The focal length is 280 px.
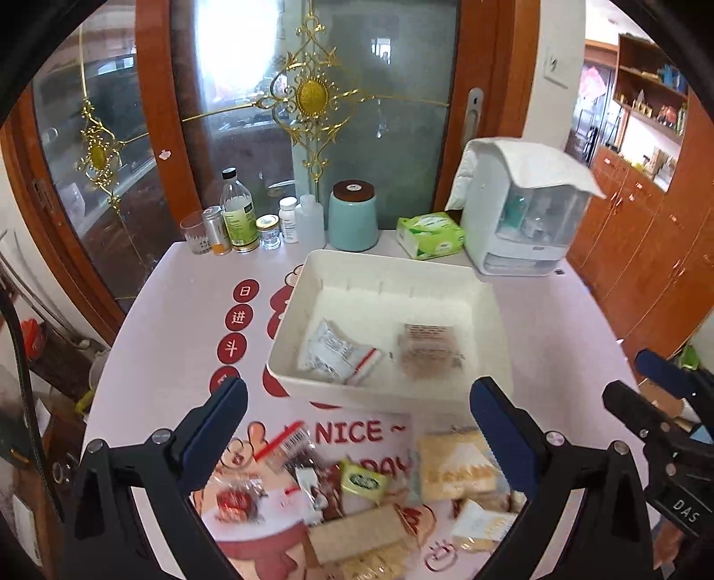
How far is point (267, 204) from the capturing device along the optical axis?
0.614 m

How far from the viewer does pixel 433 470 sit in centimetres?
28.7

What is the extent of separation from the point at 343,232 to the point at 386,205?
0.171 meters

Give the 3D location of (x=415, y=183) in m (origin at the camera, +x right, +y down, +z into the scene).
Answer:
(0.149, -0.292, 0.620)

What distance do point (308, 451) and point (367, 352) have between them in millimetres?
164

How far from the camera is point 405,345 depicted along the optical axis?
0.400 metres

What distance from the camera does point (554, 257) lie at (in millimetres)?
499

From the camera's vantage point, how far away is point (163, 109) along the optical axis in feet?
1.230

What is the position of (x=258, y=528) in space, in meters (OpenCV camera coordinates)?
(-0.125, 0.291, 0.248)

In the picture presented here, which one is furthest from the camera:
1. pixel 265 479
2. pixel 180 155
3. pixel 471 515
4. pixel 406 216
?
pixel 406 216

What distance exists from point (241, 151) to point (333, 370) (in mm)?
510

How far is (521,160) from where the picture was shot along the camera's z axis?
1.195 ft

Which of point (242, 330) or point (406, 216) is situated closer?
point (242, 330)

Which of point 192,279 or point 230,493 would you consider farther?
point 192,279

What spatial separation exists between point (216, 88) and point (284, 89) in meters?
0.155

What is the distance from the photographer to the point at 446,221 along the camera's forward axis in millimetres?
572

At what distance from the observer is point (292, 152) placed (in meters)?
0.536
